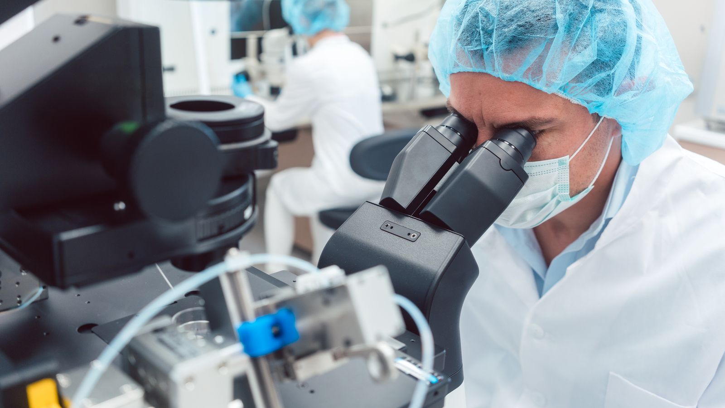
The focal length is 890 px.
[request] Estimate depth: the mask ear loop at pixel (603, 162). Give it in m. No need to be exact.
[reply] about 0.91 meters
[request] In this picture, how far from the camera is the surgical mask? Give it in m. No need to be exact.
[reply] about 0.89 meters
